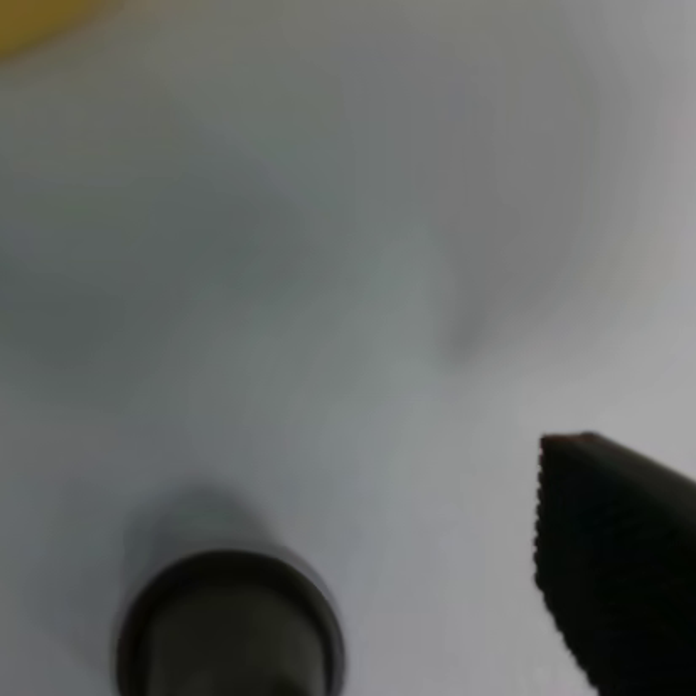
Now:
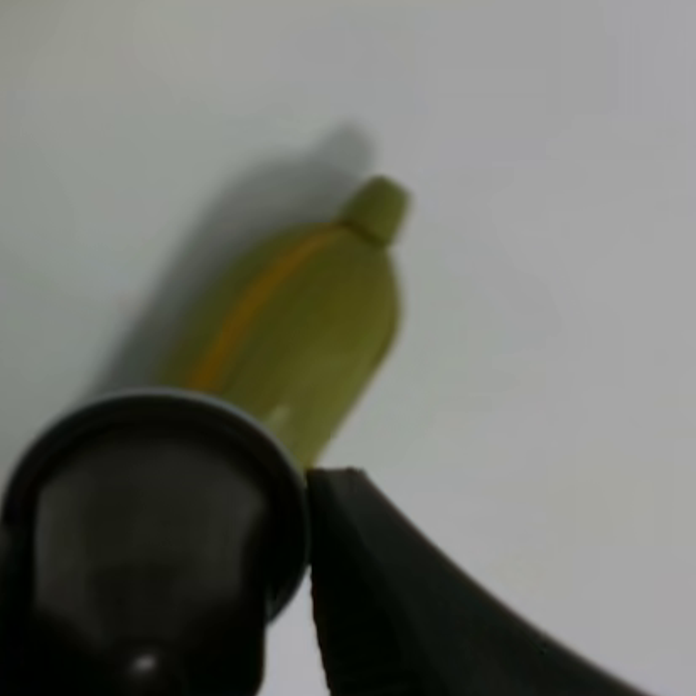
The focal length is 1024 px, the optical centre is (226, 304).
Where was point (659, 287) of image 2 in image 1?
out of view
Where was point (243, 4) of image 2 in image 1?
out of view
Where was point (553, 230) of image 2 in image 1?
out of view
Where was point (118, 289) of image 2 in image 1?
out of view
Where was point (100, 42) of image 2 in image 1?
out of view
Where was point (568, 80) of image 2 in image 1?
out of view
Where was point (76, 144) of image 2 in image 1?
out of view
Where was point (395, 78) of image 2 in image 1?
out of view
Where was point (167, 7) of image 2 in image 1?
out of view
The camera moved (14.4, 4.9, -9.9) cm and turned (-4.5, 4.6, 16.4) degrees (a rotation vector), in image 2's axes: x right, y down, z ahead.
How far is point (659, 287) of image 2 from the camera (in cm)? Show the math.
Match in image 1: out of view, so can't triangulate
Depth ≈ 30.3 cm
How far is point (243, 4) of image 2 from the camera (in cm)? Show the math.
Match in image 1: out of view, so can't triangulate
Depth ≈ 28.7 cm
